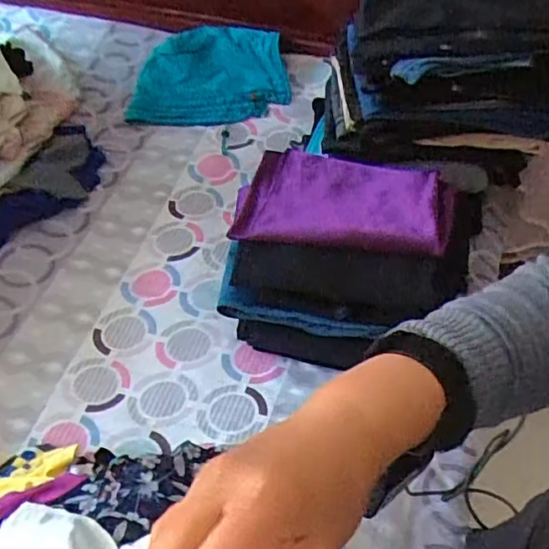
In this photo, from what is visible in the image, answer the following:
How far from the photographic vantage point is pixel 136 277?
1.03 metres

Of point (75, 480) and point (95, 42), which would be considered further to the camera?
point (95, 42)

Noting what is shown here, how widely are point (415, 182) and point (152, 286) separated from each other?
0.48 metres

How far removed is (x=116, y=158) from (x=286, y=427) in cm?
107.4

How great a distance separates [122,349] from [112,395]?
0.275 feet

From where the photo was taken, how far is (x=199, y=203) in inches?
45.05

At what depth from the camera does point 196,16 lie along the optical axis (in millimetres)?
1503

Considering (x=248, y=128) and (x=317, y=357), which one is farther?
(x=248, y=128)

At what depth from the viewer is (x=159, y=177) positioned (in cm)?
119.6

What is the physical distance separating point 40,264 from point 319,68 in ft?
2.56

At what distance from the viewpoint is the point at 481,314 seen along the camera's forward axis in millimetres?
347

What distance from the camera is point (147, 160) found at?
123.6cm

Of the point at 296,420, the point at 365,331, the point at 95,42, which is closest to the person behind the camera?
the point at 296,420

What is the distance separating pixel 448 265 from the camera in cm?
76.8

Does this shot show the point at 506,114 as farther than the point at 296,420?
Yes

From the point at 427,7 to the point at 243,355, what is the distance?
576mm

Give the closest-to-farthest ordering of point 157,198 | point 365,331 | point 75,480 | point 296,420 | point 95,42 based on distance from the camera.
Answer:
point 296,420
point 75,480
point 365,331
point 157,198
point 95,42

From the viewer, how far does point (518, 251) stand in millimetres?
1117

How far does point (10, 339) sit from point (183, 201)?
40.5 cm

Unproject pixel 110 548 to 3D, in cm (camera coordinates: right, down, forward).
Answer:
(-17.4, 29.1, 61.1)

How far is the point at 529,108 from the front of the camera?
852mm

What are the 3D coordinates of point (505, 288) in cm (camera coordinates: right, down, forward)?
(14.7, 0.9, 36.8)

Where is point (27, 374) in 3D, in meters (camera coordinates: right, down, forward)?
(-0.395, 0.160, 0.924)
